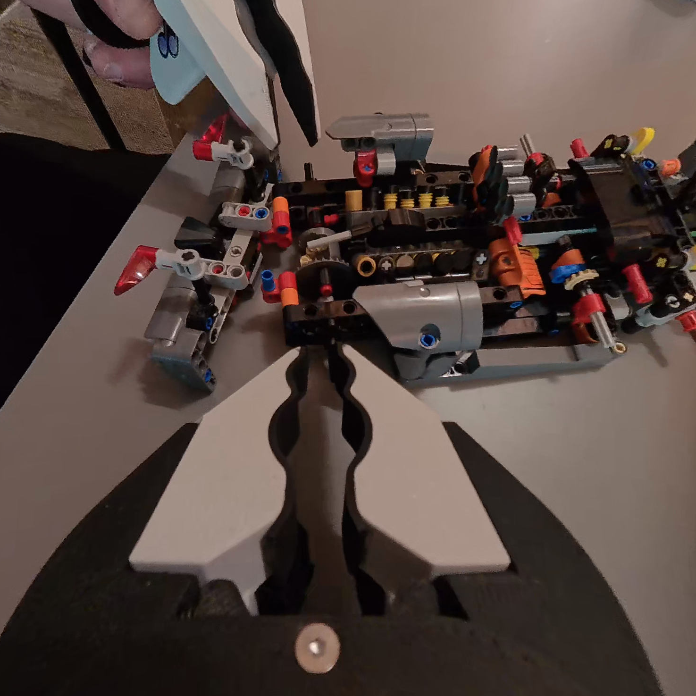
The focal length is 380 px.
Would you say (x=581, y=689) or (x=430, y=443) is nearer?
(x=581, y=689)

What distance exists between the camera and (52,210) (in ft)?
0.745

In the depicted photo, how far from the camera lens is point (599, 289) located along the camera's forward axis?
0.574ft

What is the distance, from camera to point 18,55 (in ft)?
4.472

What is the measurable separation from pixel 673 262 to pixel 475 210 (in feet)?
0.259

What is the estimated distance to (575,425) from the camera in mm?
176

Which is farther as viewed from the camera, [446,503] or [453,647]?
[446,503]

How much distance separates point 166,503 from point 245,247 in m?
0.120

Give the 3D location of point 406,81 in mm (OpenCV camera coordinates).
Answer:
(35, -166, 263)

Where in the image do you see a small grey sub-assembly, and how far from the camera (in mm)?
(202, 275), 147 mm

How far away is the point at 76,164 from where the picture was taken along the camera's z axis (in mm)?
255

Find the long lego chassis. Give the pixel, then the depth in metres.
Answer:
[482,251], 0.165 metres

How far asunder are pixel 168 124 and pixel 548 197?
25.92 inches

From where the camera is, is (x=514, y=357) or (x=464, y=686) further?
(x=514, y=357)

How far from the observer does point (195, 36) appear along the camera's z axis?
15.4cm

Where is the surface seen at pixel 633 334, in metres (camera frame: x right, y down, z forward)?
(0.138, -0.005, 0.198)

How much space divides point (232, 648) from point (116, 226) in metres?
0.248

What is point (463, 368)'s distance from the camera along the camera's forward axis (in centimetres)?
16.8

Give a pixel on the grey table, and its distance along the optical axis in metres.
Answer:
(555, 472), 0.166 metres

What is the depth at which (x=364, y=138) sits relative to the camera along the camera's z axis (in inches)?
6.51
